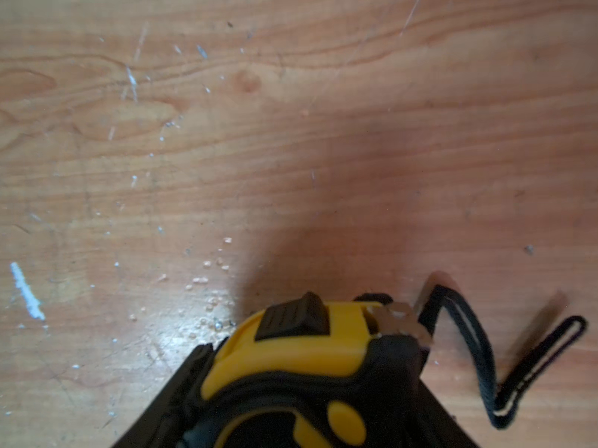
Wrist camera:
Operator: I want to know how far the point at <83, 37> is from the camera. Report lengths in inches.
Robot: 3.9 in
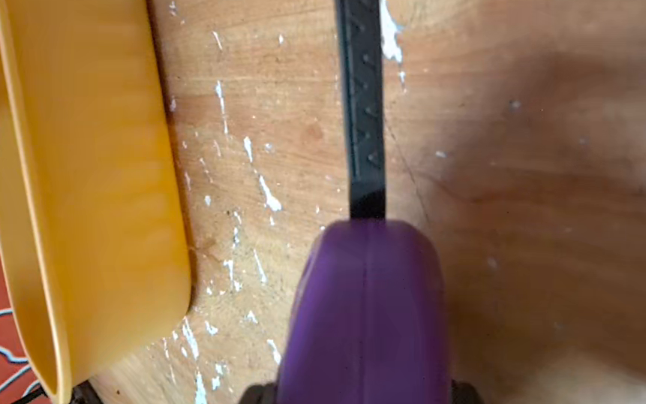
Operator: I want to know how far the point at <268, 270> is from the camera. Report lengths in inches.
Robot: 8.4 in
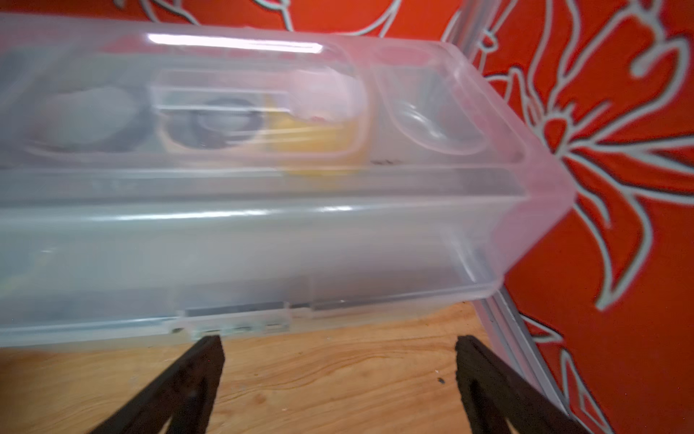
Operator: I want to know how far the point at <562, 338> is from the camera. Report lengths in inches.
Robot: 11.6 in
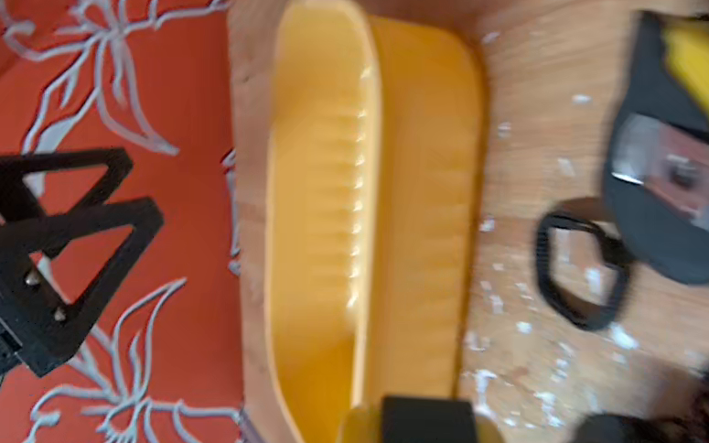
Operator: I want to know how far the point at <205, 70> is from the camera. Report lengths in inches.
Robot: 33.9 in
